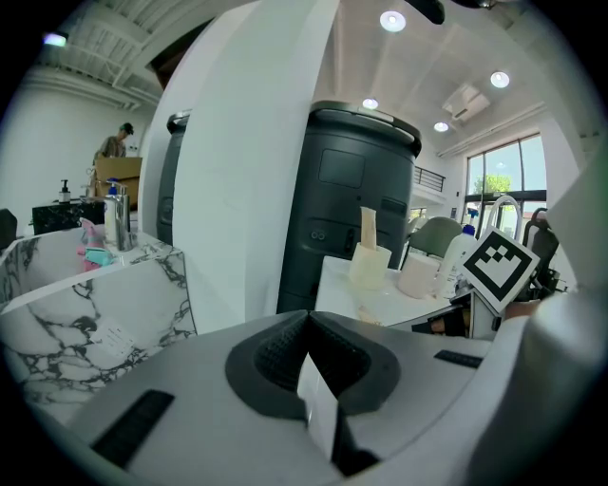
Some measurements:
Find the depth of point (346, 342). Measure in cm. 6.6
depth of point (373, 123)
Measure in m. 0.393
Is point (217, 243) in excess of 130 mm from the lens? yes
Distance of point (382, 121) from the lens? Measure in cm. 37.2
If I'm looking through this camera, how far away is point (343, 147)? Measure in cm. 44.7
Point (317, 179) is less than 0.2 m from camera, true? no
